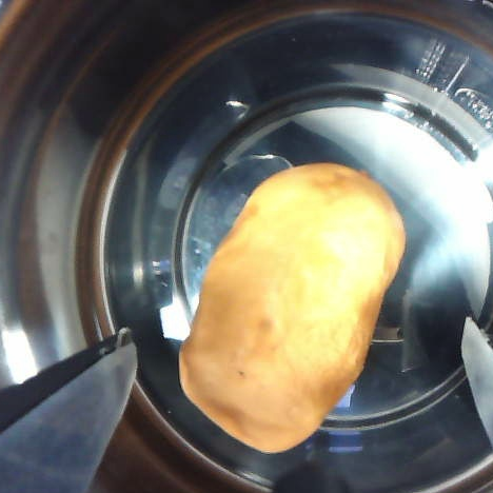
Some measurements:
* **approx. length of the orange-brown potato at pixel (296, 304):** 8.4 centimeters
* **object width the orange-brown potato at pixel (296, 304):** 5.1 centimeters
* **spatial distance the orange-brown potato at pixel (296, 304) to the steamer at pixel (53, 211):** 9.6 centimeters
